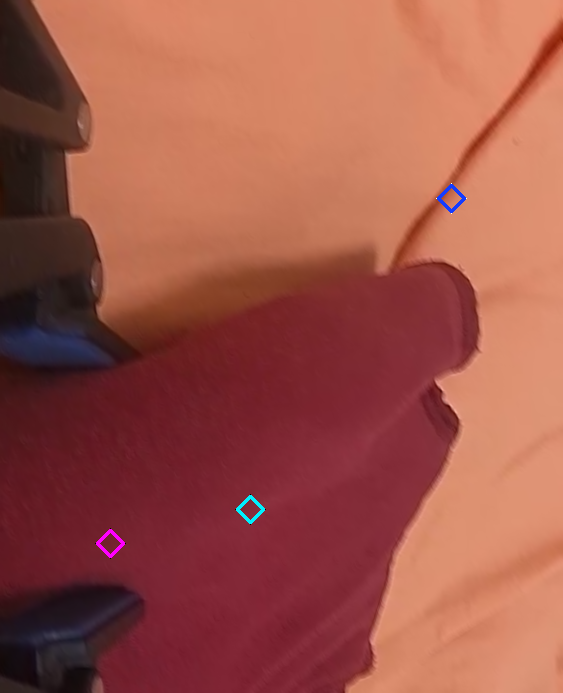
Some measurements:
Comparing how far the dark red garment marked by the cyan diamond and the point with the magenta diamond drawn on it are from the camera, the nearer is the point with the magenta diamond drawn on it.
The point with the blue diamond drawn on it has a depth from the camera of 11.0 in.
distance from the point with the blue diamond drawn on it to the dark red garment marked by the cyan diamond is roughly 6.7 in
